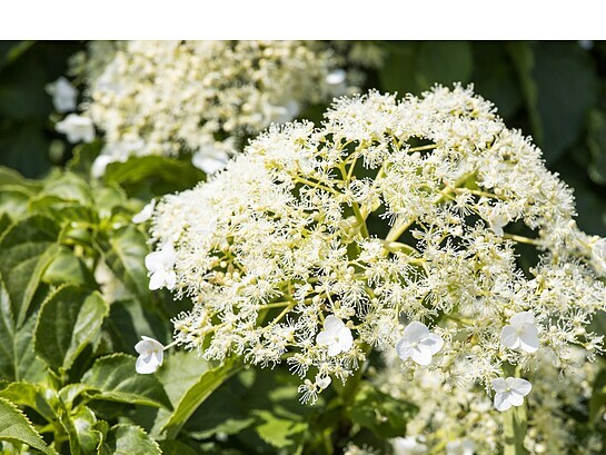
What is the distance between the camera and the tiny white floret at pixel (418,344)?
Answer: Approximately 59.4 cm.
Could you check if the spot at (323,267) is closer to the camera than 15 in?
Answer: No
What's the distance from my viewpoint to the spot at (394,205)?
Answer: Estimated at 60.8 cm.
